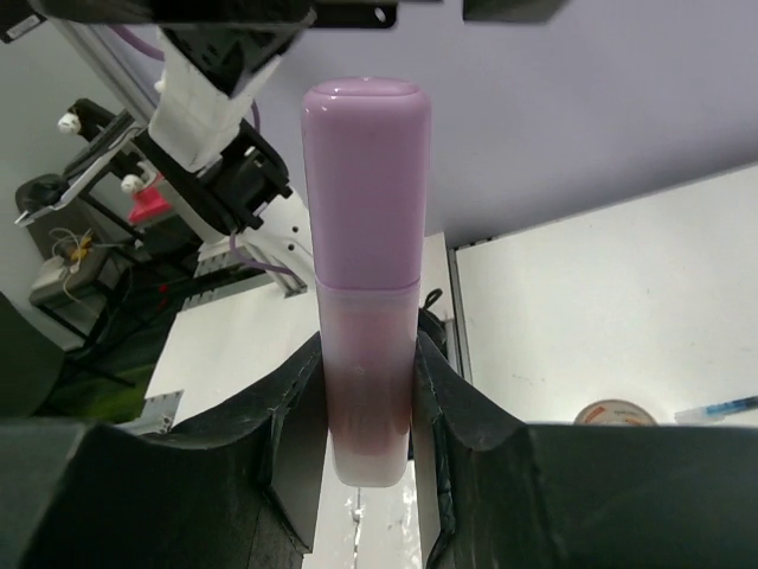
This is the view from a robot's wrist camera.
Prompt: How much is the width of the pink highlighter at pixel (x=367, y=125)? No need to be exact.
Response: 0.02 meters

